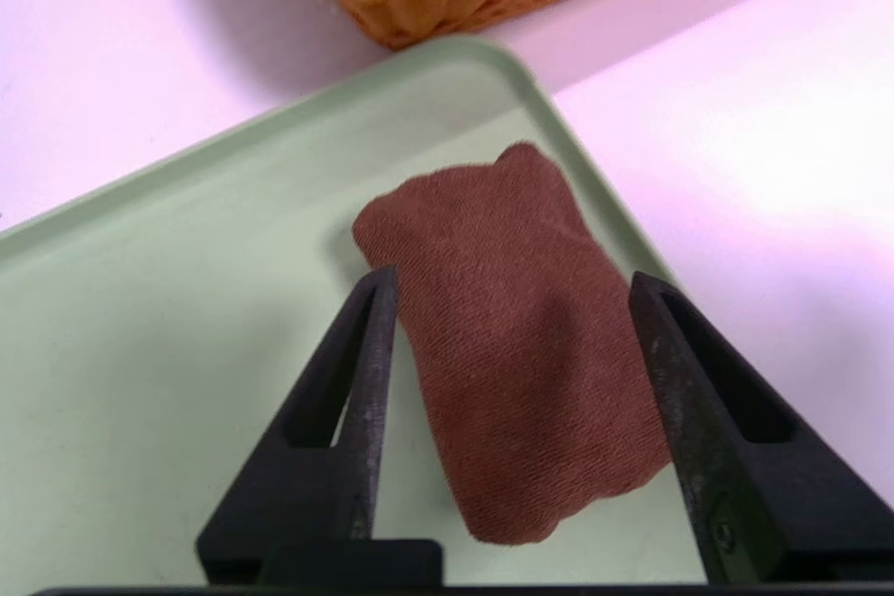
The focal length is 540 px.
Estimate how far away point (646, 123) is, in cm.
25.1
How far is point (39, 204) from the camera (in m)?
0.226
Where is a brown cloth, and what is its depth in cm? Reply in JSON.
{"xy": [513, 288], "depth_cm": 15.7}
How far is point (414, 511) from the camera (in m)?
0.199
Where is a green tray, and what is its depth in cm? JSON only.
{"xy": [137, 313], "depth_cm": 21.4}
